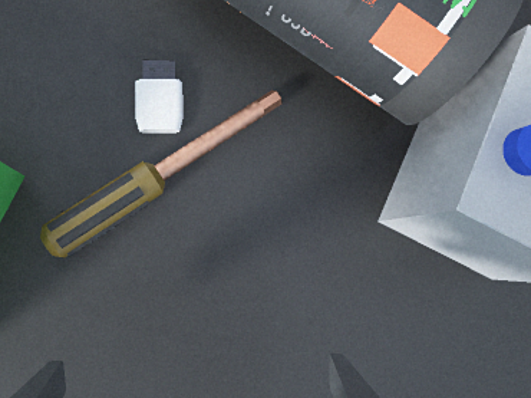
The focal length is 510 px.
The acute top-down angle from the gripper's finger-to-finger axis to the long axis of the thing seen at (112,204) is 33 deg.
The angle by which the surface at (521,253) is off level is 90 deg.
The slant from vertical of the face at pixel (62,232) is 84 deg.
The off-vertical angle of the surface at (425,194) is 0 deg.
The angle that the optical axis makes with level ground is 76 deg.
